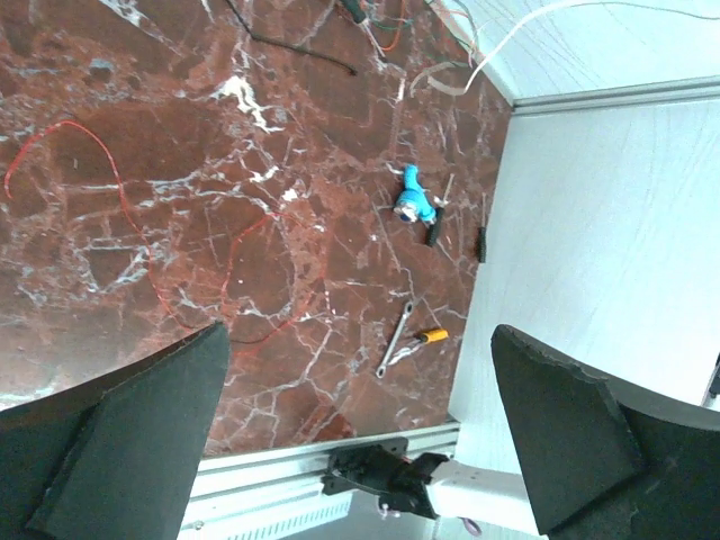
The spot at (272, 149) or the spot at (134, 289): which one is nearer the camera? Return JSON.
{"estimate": "spot at (134, 289)"}
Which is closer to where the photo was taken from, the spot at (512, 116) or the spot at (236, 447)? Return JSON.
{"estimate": "spot at (236, 447)"}
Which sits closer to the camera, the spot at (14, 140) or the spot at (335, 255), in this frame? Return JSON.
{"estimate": "spot at (14, 140)"}
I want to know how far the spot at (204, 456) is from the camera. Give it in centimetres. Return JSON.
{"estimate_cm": 50.3}
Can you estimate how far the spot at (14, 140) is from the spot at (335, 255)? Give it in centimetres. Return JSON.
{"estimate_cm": 37.2}
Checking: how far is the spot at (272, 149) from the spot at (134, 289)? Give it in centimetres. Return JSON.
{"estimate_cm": 21.8}
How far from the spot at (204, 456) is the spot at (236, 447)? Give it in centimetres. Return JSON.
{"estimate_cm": 4.2}
